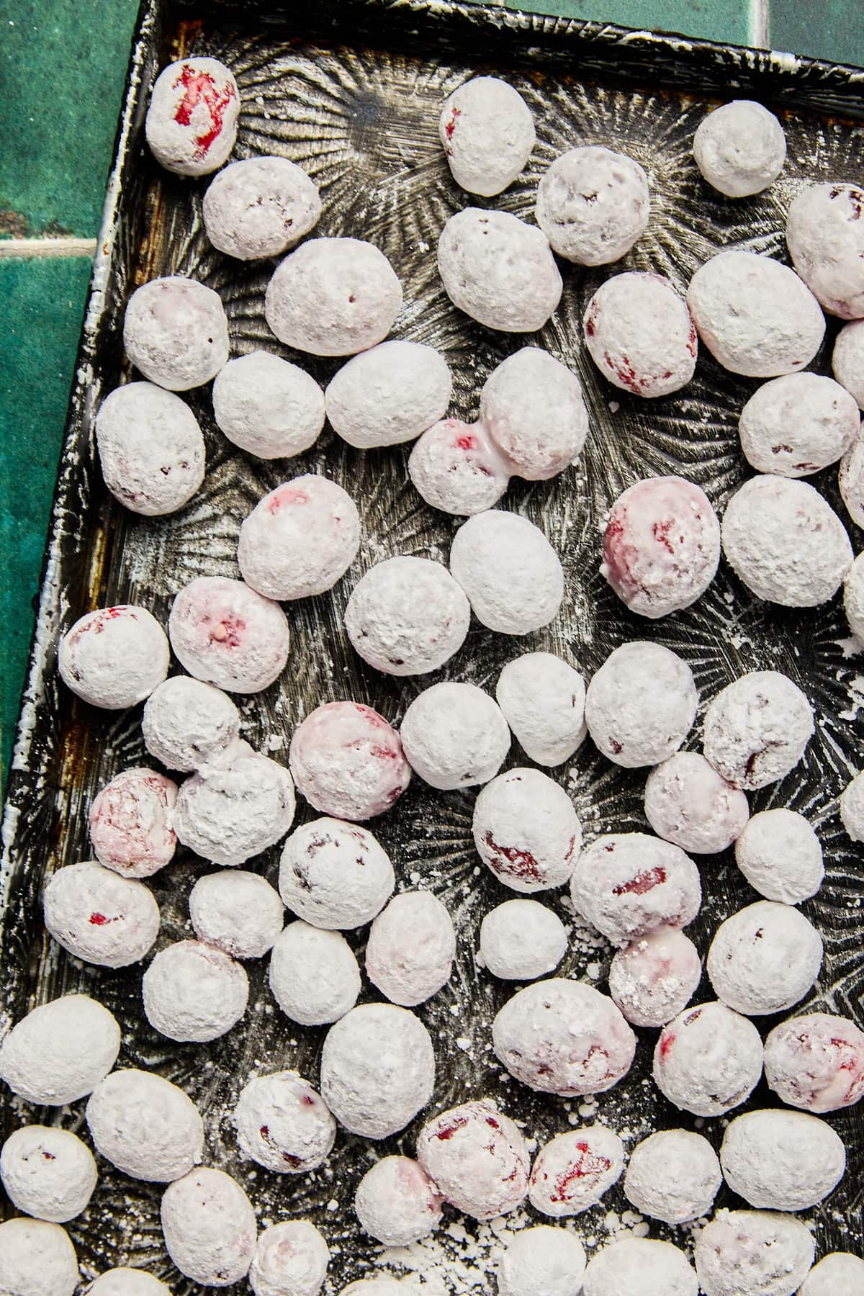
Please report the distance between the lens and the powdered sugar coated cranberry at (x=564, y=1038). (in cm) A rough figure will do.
22
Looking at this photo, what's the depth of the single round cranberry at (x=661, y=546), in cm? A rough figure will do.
22
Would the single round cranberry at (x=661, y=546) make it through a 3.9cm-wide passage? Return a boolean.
true
